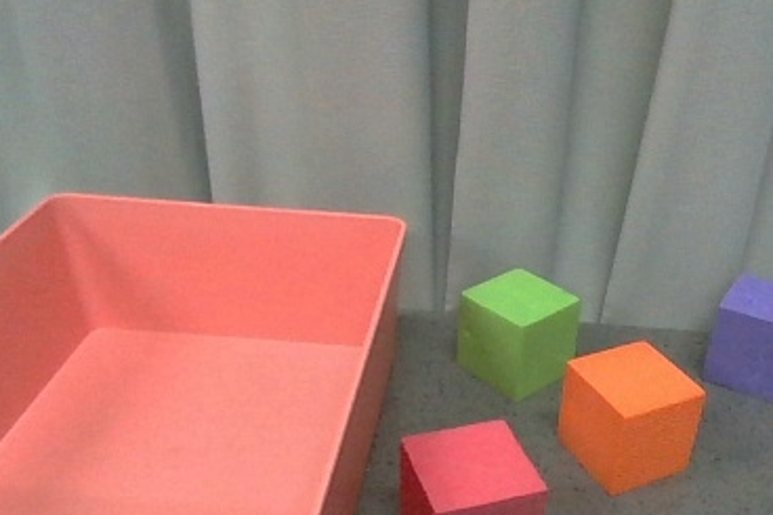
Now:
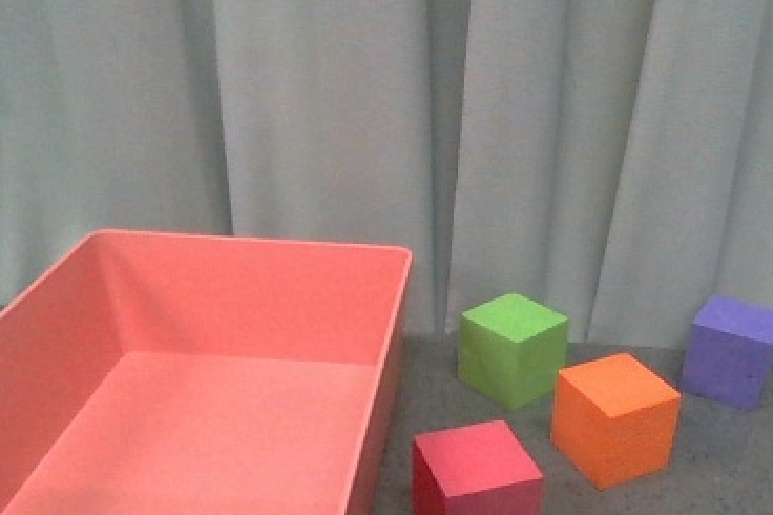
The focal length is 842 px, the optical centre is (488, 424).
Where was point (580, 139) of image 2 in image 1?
[598, 97]
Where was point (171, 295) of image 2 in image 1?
[140, 266]
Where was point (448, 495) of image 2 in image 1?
[437, 511]
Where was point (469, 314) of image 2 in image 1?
[470, 292]
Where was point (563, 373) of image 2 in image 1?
[573, 364]
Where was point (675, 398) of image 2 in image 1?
[698, 395]
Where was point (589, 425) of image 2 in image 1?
[601, 424]
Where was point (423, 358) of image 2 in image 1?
[418, 338]
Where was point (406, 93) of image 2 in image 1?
[402, 41]
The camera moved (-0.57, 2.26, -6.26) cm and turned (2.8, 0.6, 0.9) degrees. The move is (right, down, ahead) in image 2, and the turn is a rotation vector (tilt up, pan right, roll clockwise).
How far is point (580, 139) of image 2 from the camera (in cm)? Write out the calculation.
In image 1: (598, 97)
Lens distortion: small
Corrected for the turn = (598, 97) rotated by (-2.8, -0.6, -0.9) degrees = (582, 142)
Parallax in y = 142 − 139 = 3 px, too small to triangulate
Depth ≈ 68.0 cm
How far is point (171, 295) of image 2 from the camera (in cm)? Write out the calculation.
In image 1: (140, 266)
Lens distortion: small
Corrected for the turn = (140, 266) rotated by (-2.8, -0.6, -0.9) degrees = (130, 313)
Parallax in x = 130 − 171 = -41 px
Pixels from centre = 130 − 488 = -358 px
Depth = (focal length × move right − pixels from centre × move ahead) / parallax = (842 × (-0.57) − (-358) × (-6.26)) / (-41) = (-479.94 − 2241.08) / (-41) = -2721.02 / (-41) = 66.4 cm
